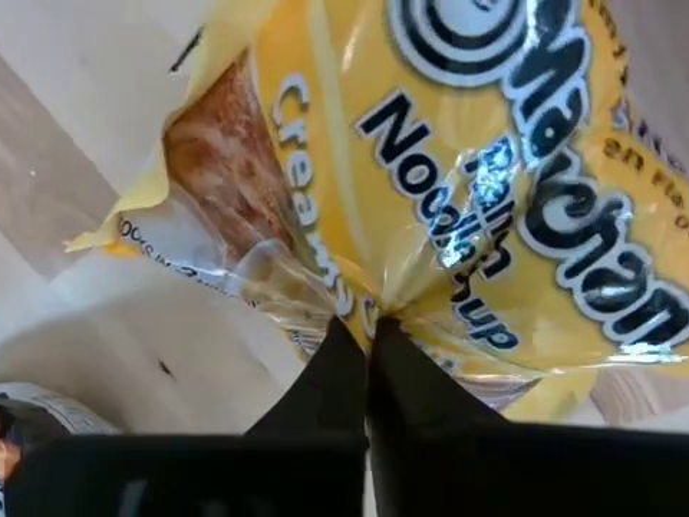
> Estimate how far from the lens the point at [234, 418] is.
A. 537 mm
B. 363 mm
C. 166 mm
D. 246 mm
C
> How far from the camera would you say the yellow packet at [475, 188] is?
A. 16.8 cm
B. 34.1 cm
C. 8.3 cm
C
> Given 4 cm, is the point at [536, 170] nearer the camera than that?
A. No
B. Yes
A
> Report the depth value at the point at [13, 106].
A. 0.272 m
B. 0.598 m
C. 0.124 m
C
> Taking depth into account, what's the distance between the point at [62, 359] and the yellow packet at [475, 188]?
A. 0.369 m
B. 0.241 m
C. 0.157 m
C
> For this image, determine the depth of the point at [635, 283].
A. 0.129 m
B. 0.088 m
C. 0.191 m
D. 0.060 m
B
